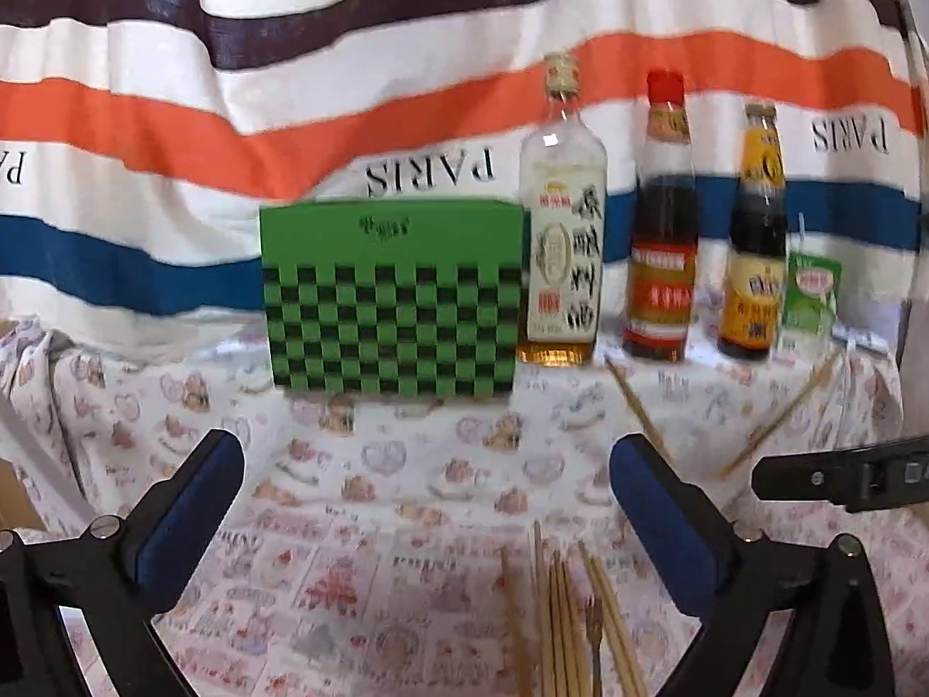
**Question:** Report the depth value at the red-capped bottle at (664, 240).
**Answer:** Looks like 31.8 cm.

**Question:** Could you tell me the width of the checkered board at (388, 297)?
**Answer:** Just about 17.1 cm.

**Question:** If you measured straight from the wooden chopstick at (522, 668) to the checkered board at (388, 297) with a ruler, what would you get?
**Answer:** About 26.2 cm apart.

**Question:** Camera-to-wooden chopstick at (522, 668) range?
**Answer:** It's about 20.0 cm away.

